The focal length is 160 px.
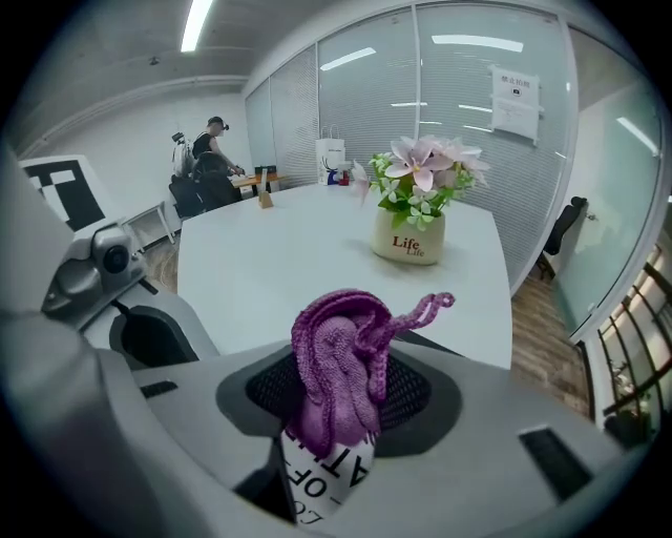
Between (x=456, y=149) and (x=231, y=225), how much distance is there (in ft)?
1.774

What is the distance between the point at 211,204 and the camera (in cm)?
69.6

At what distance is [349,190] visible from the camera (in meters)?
0.757

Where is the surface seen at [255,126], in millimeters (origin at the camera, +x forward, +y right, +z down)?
(2201, -1536, -2605)

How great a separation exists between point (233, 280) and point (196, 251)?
0.637 ft

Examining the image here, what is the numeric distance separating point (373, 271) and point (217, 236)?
1.310 ft

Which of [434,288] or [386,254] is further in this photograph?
[386,254]

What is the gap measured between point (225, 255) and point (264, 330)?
21.2 cm

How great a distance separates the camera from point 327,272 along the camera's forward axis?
0.765ft

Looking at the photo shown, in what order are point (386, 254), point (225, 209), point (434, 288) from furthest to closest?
point (225, 209) > point (386, 254) > point (434, 288)

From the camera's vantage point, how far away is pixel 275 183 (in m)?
2.411

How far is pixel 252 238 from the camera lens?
1.114ft

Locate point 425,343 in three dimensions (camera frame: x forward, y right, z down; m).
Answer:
(0.128, 0.082, 0.072)

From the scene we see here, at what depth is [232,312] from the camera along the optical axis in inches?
6.74

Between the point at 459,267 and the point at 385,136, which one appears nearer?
the point at 459,267

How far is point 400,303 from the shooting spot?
0.598ft

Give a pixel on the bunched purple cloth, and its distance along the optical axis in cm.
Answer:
[336,368], 6.9 cm

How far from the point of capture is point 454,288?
0.644 feet
